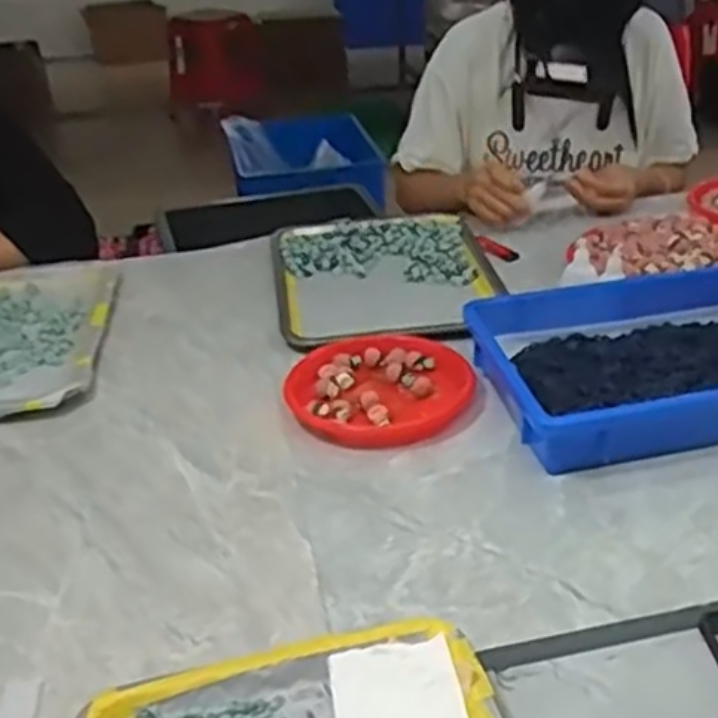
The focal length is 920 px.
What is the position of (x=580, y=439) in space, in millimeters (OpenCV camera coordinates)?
(192, 70, 778)

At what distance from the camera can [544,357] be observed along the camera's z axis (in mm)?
972

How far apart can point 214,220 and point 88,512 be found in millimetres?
1182

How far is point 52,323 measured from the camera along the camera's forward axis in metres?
1.137

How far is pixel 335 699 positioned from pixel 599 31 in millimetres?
1115

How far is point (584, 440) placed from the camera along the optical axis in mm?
781

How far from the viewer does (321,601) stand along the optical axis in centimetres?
67.8

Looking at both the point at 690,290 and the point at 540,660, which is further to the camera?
the point at 690,290

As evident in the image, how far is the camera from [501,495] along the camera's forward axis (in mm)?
776

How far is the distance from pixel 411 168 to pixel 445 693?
119.9 centimetres

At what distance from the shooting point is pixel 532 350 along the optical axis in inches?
38.84

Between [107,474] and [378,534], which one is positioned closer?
[378,534]

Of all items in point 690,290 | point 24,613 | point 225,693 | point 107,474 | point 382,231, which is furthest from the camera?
point 382,231

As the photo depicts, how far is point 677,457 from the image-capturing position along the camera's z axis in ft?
2.645

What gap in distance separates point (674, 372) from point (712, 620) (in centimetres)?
35.0

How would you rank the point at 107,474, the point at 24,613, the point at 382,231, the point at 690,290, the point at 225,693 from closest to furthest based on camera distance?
the point at 225,693
the point at 24,613
the point at 107,474
the point at 690,290
the point at 382,231

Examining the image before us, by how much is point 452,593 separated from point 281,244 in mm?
745

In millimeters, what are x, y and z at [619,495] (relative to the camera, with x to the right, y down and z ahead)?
(225, 118, 770)

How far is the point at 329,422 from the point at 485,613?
0.282 m

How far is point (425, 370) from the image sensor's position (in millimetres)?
977

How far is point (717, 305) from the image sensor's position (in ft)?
3.391

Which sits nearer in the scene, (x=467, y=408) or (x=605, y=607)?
(x=605, y=607)

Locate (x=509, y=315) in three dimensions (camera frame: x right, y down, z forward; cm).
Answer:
(16.3, -4.4, 98.5)
